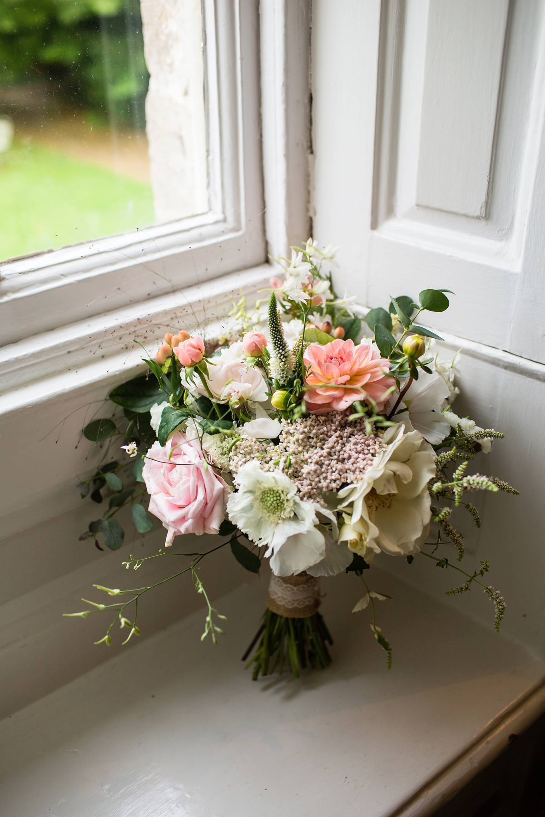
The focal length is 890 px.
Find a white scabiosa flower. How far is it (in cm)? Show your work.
Location: (276, 519)
Edge pixels: (240, 468), (310, 566)
Size in pixels = sqrt((310 - 240)^2 + (566 - 468)^2) = 120 px
Actual size ≈ 9.1 cm
Distance = focal length * actual size / size in pixels = 890 * 9.1 / 120 = 67.5 cm
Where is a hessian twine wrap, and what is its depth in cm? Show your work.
Location: (294, 596)
Edge pixels: (267, 596), (319, 595)
Size in pixels = sqrt((319 - 267)^2 + (596 - 595)^2) = 52 px
Actual size ≈ 4.7 cm
Distance = focal length * actual size / size in pixels = 890 * 4.7 / 52 = 80.4 cm
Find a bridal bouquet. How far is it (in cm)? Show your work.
Location: (297, 452)
Edge pixels: (81, 537), (454, 396)
Size in pixels = sqrt((454 - 81)^2 + (537 - 396)^2) = 399 px
Actual size ≈ 31.7 cm
Distance = focal length * actual size / size in pixels = 890 * 31.7 / 399 = 70.7 cm
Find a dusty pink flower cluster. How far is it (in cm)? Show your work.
Location: (315, 453)
Edge pixels: (230, 458), (384, 447)
Size in pixels = sqrt((384 - 230)^2 + (458 - 447)^2) = 154 px
Actual size ≈ 11.7 cm
Distance = focal length * actual size / size in pixels = 890 * 11.7 / 154 = 67.6 cm
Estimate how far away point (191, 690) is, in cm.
84.3
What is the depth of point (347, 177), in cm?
86.0
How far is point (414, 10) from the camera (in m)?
0.76
